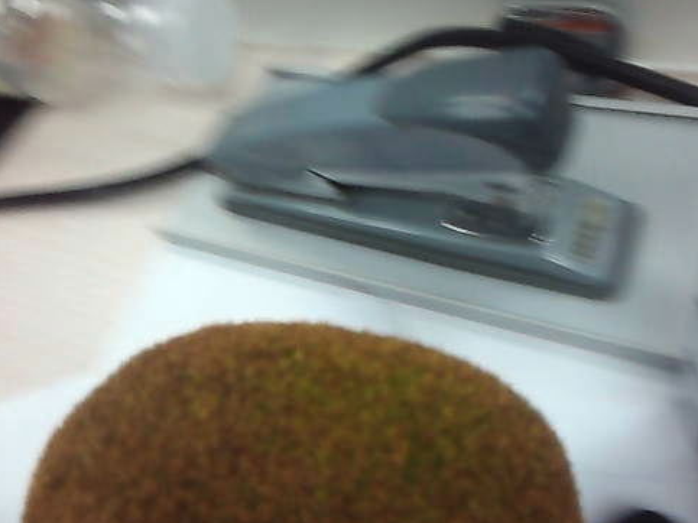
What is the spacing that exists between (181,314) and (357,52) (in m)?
0.130

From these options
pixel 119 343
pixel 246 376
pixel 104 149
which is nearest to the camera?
pixel 246 376

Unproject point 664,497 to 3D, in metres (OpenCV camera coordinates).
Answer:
(0.073, 0.055, 0.149)

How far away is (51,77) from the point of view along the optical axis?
0.283 metres

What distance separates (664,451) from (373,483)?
0.117 metres

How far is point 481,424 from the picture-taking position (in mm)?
73

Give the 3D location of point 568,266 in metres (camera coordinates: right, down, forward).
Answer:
(0.061, 0.001, 0.181)

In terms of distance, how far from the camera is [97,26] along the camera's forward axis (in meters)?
0.262

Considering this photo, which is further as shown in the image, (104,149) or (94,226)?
(104,149)

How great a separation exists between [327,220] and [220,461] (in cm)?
14.5

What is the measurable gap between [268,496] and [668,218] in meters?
0.161

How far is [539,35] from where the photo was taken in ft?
0.723

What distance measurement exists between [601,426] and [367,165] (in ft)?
0.304

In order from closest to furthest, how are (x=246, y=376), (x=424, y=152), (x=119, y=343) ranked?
(x=246, y=376) < (x=424, y=152) < (x=119, y=343)

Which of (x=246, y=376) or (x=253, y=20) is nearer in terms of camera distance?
(x=246, y=376)

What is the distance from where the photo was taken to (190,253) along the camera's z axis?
237 mm

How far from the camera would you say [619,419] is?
163mm

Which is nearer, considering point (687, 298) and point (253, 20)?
point (687, 298)

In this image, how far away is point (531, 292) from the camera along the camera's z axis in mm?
187

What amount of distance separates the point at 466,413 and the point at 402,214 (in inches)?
5.12

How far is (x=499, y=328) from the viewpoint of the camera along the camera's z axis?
18.7 cm

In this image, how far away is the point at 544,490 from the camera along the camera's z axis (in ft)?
0.234

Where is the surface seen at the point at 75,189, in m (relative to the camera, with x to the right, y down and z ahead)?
(-0.108, -0.028, 0.267)
